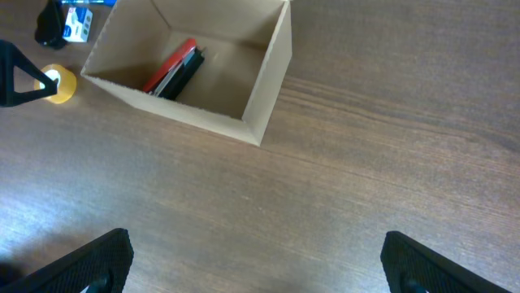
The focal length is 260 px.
(1) Which way is the yellow tape roll from the hand, and how far along each of the hand's axes, in mm? A rough figure will do. Don't use digits.
Solution: Left by three hundred five millimetres / up by eleven millimetres / forward by three hundred twenty-seven millimetres.
